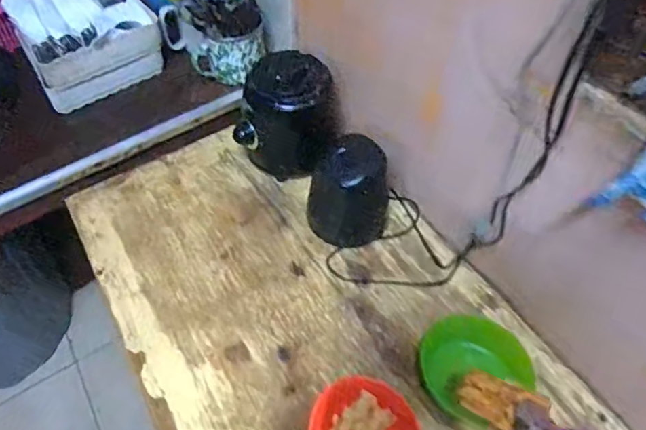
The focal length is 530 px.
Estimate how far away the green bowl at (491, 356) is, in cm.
60.6
